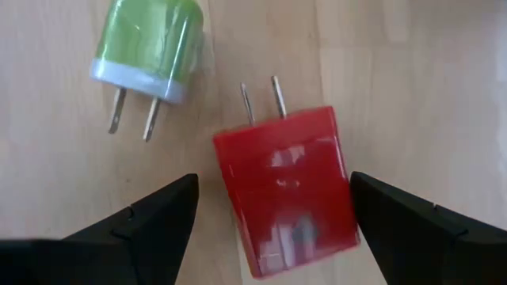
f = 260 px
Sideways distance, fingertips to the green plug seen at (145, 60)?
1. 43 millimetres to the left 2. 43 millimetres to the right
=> 1
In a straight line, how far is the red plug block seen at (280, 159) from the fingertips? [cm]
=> 2.2 centimetres
